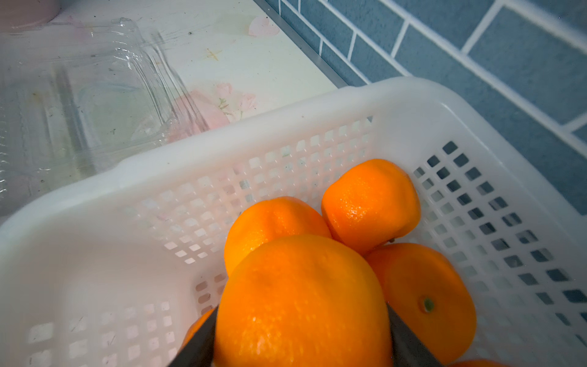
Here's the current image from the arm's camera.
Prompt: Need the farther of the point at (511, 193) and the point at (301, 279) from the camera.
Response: The point at (511, 193) is the more distant one.

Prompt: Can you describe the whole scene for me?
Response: Several oranges sit in a white plastic basket with square holes, and the nearest one appears to be held between dark gripper fingers. The basket rests on a pale surface with a faint pink floral pattern, next to a clear plastic container. A blue-grey wall with white lines like brickwork or tiles runs along the upper right.

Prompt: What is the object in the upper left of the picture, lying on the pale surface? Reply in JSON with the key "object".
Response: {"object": "clear plastic container"}

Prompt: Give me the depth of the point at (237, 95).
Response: Maybe 28.7cm.

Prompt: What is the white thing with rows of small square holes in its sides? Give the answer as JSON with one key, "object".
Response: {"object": "plastic basket"}

